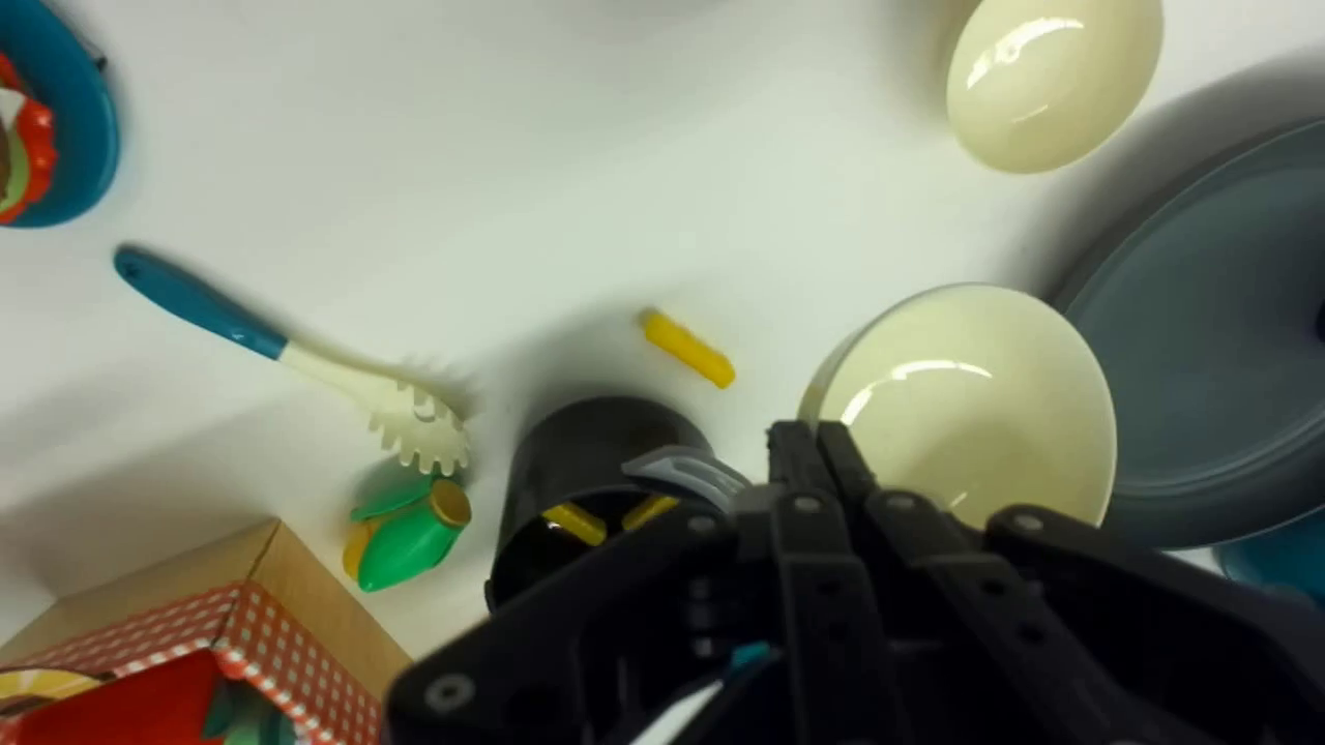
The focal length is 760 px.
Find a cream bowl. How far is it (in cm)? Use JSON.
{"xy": [973, 392], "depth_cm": 18.2}
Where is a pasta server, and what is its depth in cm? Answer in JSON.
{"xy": [331, 374], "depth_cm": 35.3}
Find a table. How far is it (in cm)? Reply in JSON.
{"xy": [579, 187], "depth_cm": 32.5}
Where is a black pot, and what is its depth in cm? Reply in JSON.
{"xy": [565, 456], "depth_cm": 32.9}
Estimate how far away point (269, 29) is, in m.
0.279
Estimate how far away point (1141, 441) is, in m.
0.428
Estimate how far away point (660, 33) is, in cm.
29.4
